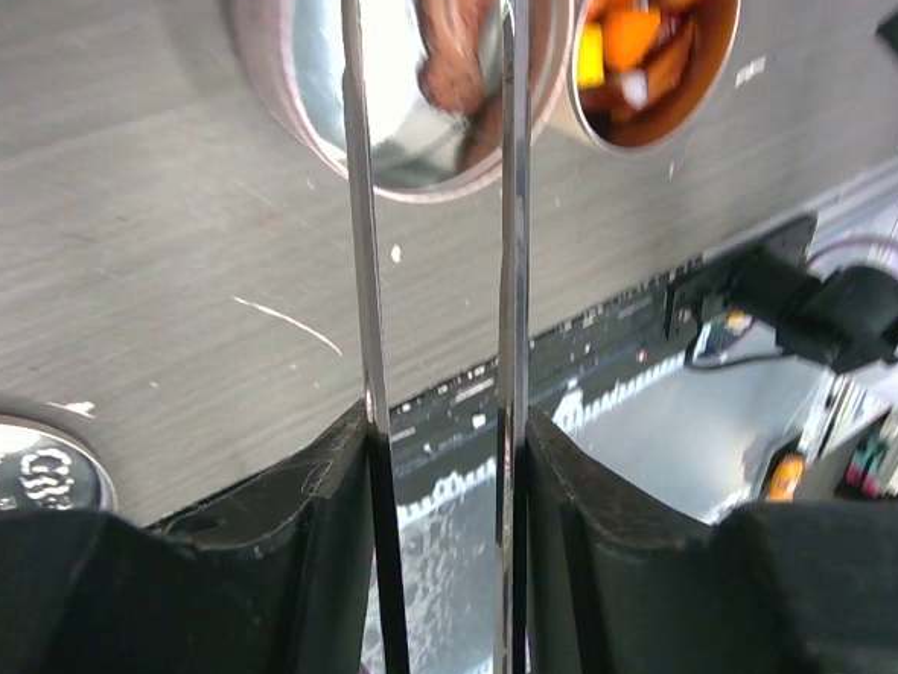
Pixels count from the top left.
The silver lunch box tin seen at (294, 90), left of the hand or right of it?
left
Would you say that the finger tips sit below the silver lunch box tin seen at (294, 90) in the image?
yes
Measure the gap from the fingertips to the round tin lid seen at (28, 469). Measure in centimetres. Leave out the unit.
27.2
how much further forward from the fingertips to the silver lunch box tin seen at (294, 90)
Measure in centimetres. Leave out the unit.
13.6
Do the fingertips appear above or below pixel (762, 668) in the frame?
above
